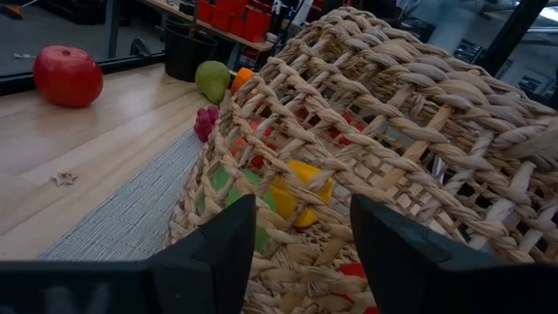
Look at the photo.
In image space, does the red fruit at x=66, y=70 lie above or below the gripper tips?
above
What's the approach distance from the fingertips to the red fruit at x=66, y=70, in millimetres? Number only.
291
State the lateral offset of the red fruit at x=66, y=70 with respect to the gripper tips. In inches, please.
11.7 to the left
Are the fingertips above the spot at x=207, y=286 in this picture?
yes
